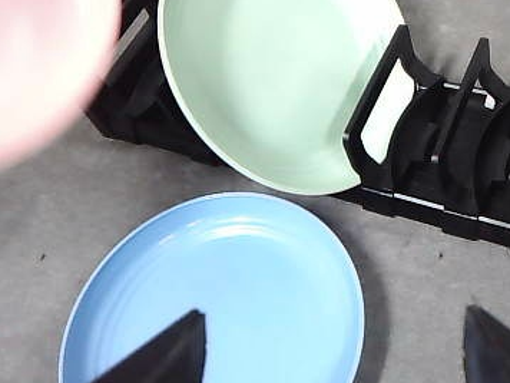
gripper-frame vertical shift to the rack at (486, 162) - down 81 millimetres
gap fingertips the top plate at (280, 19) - 369 millimetres
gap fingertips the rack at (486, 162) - 339 millimetres
